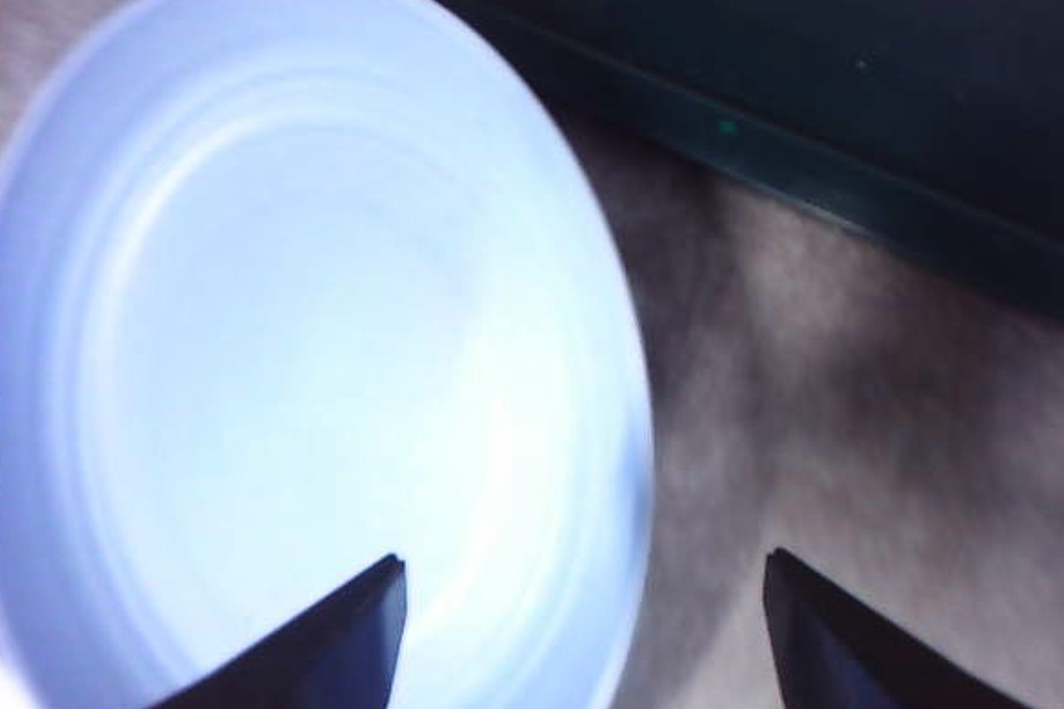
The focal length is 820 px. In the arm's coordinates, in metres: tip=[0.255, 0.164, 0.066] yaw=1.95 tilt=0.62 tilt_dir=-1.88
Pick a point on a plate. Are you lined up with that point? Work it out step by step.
Plate: pixel (317, 329)
Spot straight below the gripper: (680, 539)
Offset right in the image: about -0.090 m
Offset up in the image: about 0.041 m
Image right, in the arm's axes = (cos(yaw), sin(yaw)) = (cos(1.95), sin(1.95)) = (-0.370, 0.929)
Image up, in the arm's axes = (-sin(yaw), cos(yaw)) = (-0.929, -0.370)
Move = offset right * image right + offset up * image up = -0.090 * (-0.370, 0.929) + 0.041 * (-0.929, -0.370) = (-0.005, -0.099) m
Target = tip + move = (0.255, 0.164) + (-0.005, -0.099) = (0.250, 0.065) m
Length of the move = sqrt((-0.005)^2 + (-0.099)^2) = 0.099 m
Lined up (within 0.02 m)? 0.099 >= 0.02, so no
